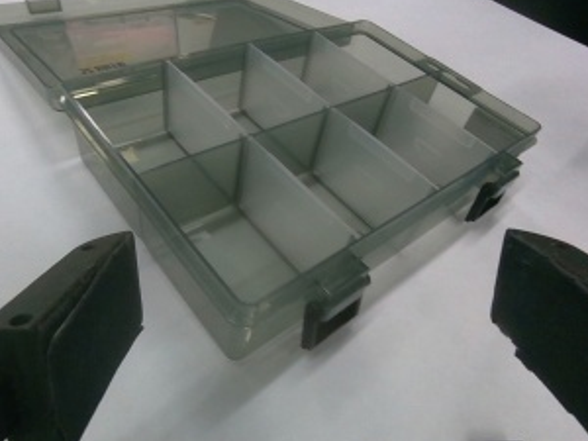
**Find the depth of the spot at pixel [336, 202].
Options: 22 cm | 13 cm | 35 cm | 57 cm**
22 cm

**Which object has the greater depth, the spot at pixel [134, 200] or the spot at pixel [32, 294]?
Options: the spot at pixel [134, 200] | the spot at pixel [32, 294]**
the spot at pixel [134, 200]

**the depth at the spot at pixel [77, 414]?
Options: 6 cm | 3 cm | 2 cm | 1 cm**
6 cm

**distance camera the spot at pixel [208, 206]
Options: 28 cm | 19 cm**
19 cm

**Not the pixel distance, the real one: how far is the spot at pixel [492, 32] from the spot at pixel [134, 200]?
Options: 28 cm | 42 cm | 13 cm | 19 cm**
42 cm

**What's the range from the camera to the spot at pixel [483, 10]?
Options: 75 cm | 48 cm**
48 cm

